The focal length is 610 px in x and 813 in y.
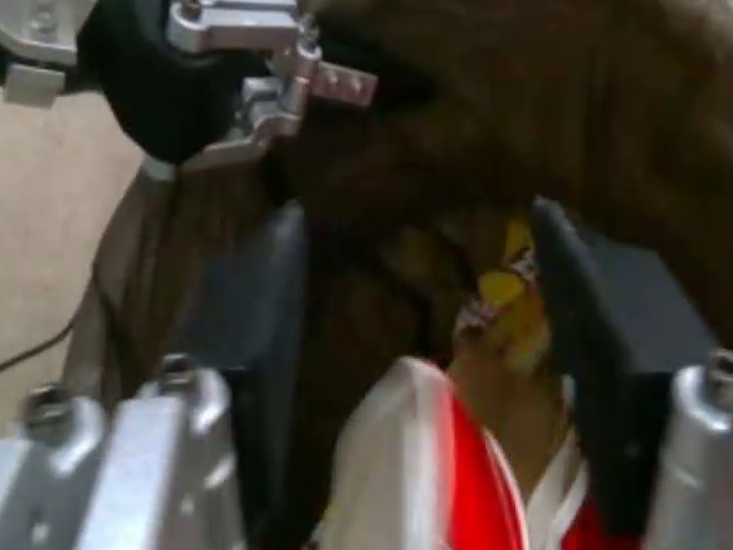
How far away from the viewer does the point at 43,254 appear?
31.69 inches

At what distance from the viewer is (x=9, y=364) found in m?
0.724

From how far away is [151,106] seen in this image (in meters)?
0.219

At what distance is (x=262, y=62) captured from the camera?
9.11 inches

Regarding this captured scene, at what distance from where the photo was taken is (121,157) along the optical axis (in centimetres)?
92.0

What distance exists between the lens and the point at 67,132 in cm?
95.4

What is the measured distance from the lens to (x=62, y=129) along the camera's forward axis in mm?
960

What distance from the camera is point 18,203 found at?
2.825 ft
